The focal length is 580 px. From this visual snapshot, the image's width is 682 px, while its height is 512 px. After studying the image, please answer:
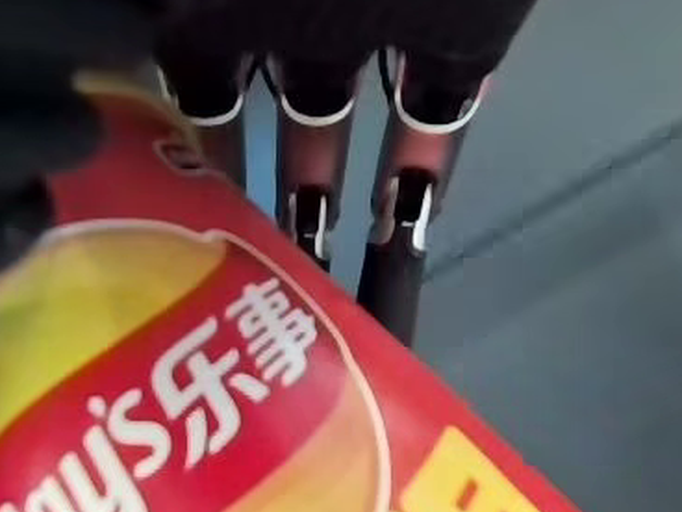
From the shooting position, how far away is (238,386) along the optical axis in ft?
0.24

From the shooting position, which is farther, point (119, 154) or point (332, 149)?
point (332, 149)

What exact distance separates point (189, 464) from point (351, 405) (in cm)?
2.2

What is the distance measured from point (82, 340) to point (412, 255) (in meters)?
0.08

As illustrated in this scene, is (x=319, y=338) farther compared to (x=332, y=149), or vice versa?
(x=332, y=149)

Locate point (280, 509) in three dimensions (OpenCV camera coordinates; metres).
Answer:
(-0.007, 0.030, 0.067)

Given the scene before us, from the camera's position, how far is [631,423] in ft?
1.04

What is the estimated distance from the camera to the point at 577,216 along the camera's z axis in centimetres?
35.0

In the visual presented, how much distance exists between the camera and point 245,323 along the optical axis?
0.254ft

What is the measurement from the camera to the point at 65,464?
65 mm

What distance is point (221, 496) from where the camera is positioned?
66 mm

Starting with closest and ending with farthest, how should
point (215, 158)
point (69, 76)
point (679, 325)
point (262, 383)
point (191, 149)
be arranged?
point (69, 76) → point (262, 383) → point (191, 149) → point (215, 158) → point (679, 325)

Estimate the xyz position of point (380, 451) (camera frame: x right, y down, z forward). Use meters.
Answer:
(0.005, 0.025, 0.074)

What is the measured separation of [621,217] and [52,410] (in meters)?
0.34

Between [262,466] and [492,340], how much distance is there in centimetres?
28.4

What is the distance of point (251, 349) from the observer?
0.08 m

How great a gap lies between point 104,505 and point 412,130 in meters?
0.09

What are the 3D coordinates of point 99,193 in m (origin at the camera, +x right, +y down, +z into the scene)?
(-0.034, -0.009, 0.080)

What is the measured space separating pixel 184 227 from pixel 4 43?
0.130 feet

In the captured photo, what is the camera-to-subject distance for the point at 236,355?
75 millimetres

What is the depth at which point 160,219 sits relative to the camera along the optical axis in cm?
8.2

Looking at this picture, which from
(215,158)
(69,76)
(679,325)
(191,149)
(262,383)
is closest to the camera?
(69,76)

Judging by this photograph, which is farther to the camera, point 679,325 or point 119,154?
point 679,325
